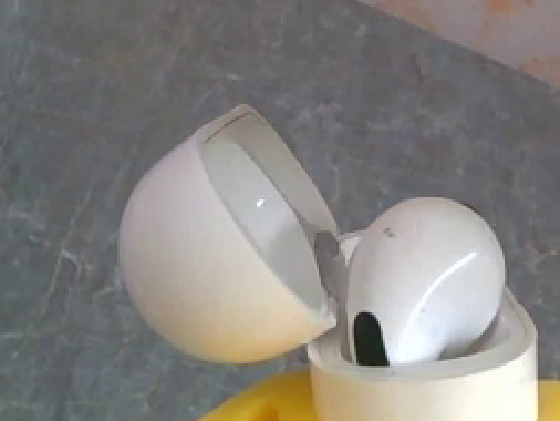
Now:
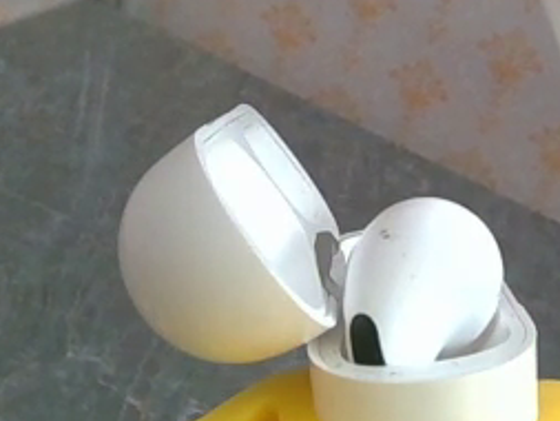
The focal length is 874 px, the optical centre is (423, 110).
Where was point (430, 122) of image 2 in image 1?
out of view
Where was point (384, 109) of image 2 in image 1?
out of view
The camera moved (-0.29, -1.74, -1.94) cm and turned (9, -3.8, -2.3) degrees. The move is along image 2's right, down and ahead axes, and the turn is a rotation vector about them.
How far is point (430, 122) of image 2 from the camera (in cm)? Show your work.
In image 1: out of view, so can't triangulate
Depth by eye ~ 81.2 cm
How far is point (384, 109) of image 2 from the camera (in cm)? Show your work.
In image 1: out of view, so can't triangulate
Depth by eye ~ 82.7 cm
